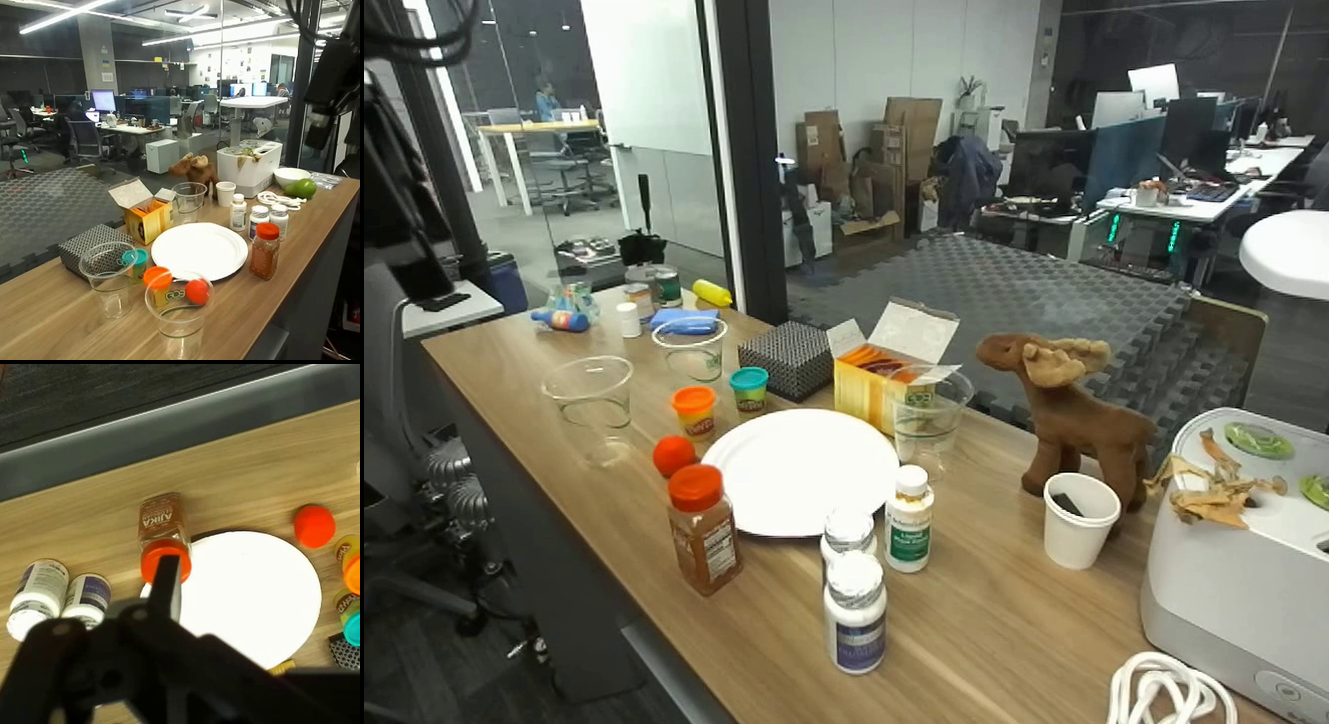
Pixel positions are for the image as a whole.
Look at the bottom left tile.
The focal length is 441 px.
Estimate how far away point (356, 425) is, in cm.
45.4
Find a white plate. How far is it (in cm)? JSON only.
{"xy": [251, 592], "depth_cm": 53.0}
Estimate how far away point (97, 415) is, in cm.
149.7
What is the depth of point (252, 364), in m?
1.48
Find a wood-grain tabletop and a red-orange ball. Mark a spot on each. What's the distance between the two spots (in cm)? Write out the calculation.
Wood-grain tabletop: pixel (251, 471), depth: about 46.3 cm
Red-orange ball: pixel (314, 526), depth: about 45.5 cm
Gap across the image: about 8.6 cm
Depth gap = 46.3 - 45.5 = 0.8 cm
Straight-line distance = sqrt(gap across the image^2 + depth gap^2) = sqrt(8.6^2 + 0.8^2) = 8.6 cm
